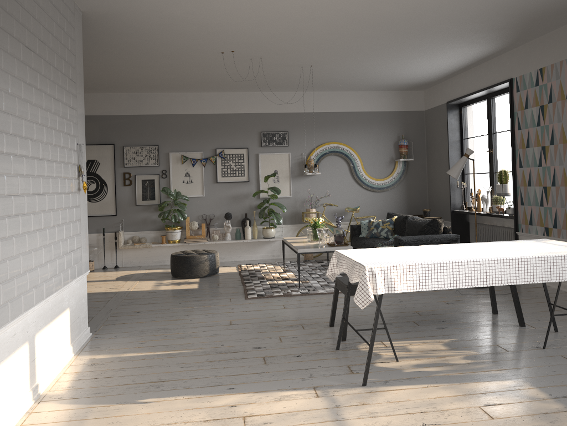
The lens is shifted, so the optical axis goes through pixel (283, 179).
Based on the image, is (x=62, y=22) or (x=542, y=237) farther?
(x=542, y=237)

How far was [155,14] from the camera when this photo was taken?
186 inches

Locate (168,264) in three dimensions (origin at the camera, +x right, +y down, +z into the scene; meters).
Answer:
(-2.00, 1.47, 8.53)

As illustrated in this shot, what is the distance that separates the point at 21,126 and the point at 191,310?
2.93 m

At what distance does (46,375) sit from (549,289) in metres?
5.28

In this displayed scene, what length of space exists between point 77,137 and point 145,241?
4.34 metres

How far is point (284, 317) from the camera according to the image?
16.1ft

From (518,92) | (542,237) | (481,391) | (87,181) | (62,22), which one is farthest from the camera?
(87,181)

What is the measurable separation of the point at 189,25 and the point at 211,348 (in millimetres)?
3167

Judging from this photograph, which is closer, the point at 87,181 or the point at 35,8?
the point at 35,8

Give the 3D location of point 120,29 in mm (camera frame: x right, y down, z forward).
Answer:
(-1699, -1563, 5121)

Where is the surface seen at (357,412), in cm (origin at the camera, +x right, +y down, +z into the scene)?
(43, 134, 282)

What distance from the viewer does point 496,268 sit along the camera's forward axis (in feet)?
10.7

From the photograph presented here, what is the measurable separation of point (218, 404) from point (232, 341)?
1201 millimetres

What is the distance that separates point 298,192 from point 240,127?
62.0 inches

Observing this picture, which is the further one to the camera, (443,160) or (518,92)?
(443,160)

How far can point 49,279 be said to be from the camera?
3.46 metres

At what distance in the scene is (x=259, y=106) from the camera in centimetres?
881

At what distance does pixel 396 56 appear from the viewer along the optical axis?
21.8 ft

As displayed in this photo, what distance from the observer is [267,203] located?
8.80 metres

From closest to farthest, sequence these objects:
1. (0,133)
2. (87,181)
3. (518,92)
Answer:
(0,133) < (518,92) < (87,181)

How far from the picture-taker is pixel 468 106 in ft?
26.6

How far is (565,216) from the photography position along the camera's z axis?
220 inches
